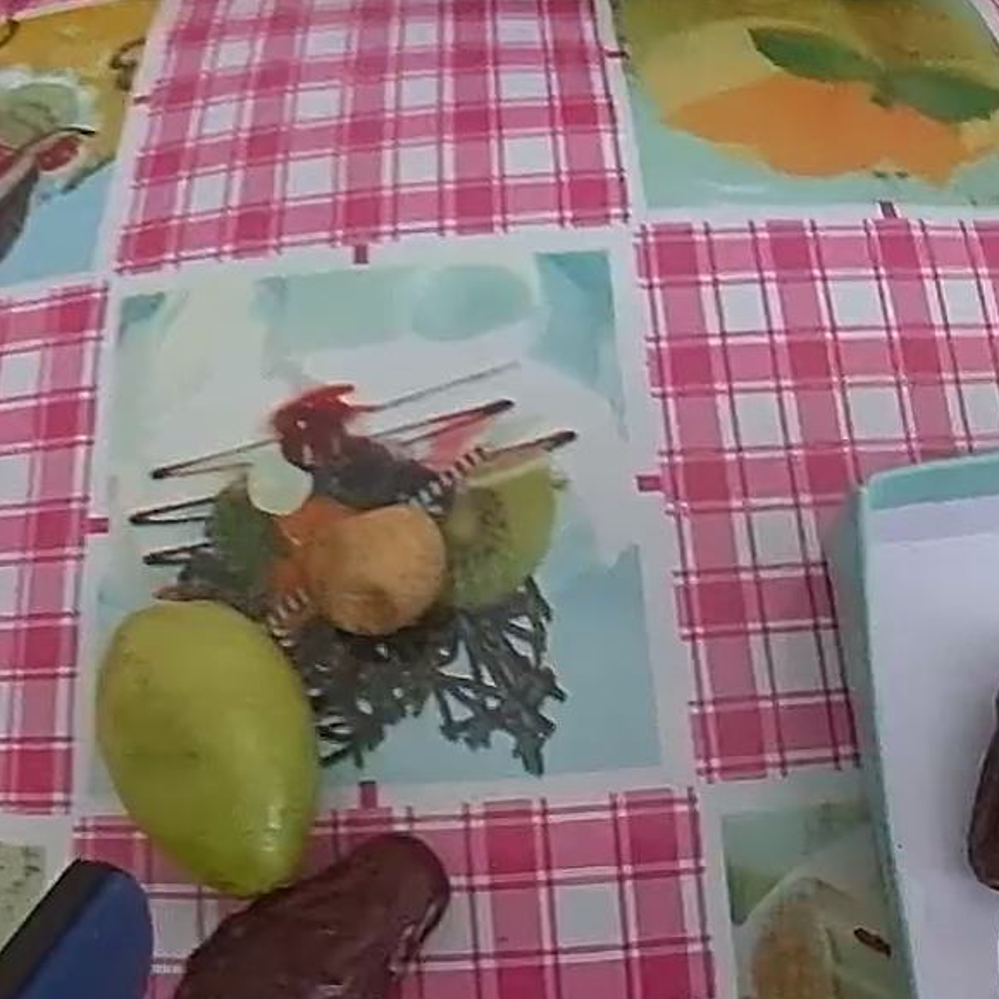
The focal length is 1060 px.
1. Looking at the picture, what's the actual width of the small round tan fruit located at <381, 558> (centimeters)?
2.6 cm.
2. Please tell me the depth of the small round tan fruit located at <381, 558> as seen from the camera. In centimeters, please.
18.9 cm.
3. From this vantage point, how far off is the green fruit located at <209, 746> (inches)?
6.4 in.
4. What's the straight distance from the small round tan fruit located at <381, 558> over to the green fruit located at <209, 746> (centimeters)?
4.7 cm.
